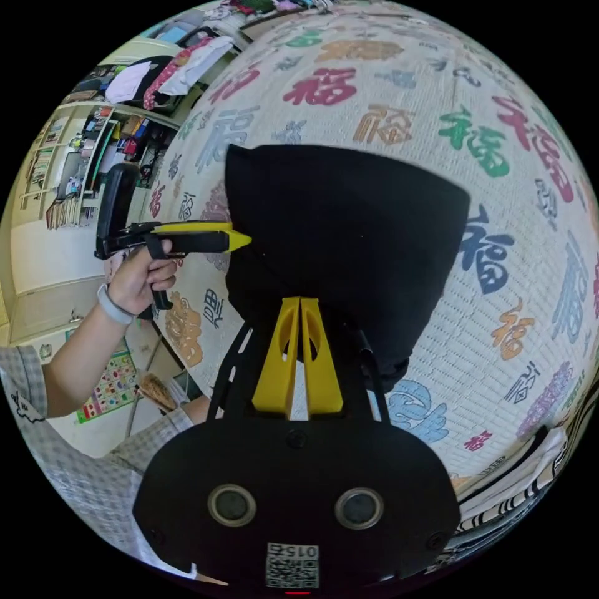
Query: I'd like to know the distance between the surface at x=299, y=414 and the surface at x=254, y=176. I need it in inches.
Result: 16.7 in
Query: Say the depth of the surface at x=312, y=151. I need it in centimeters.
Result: 19.1 cm
